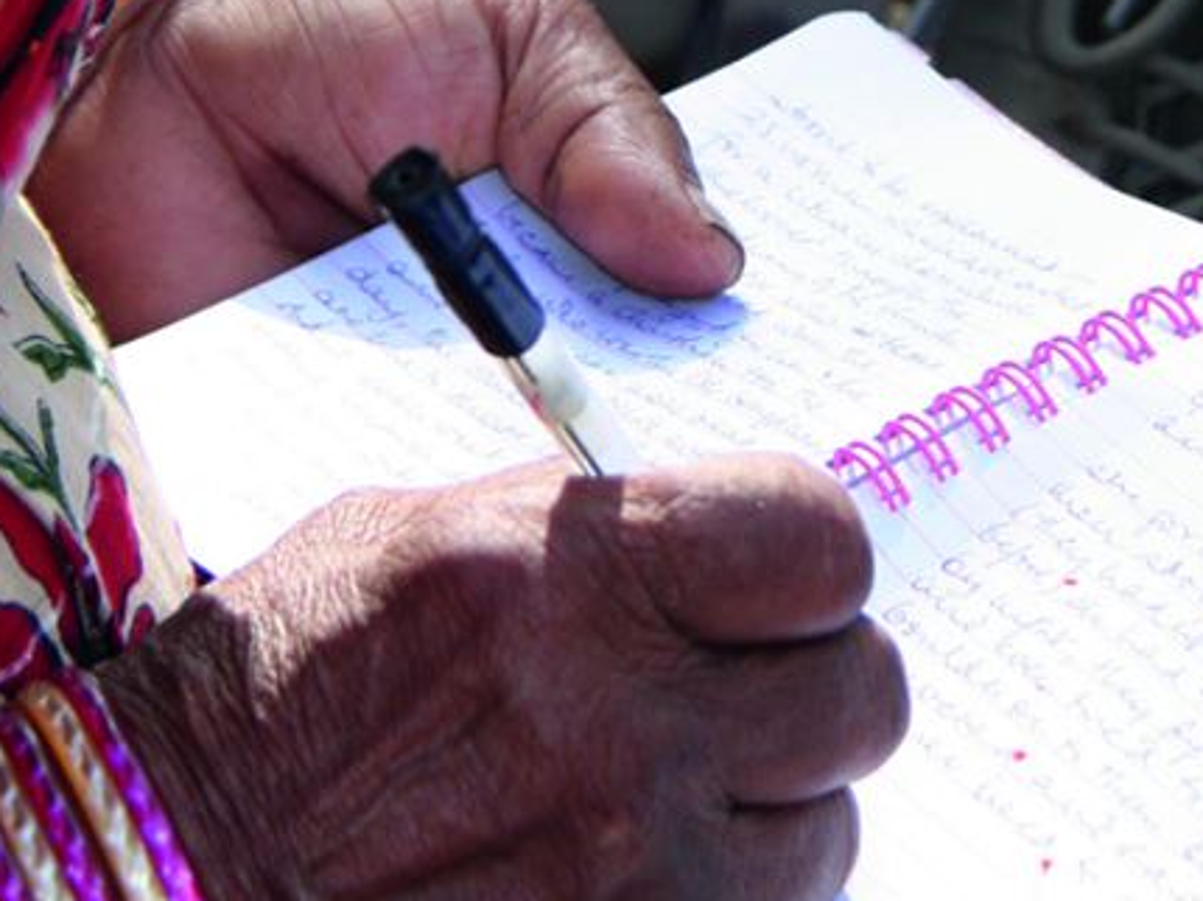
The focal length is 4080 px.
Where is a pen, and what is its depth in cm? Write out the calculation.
Location: (499, 309)
Endpoints: (393, 158), (616, 471)
Size in the image = sqrt((616 - 393)**2 + (471 - 158)**2) = 384 px
Actual size ~ 5.5 cm
Depth = focal length * actual size / size in the image = 4080 * 5.5 / 384 = 58.4 cm
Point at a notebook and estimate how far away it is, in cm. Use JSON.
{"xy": [1070, 589], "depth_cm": 62.0}
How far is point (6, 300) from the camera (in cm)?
60.6
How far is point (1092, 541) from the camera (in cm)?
62.7
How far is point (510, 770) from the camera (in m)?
0.566
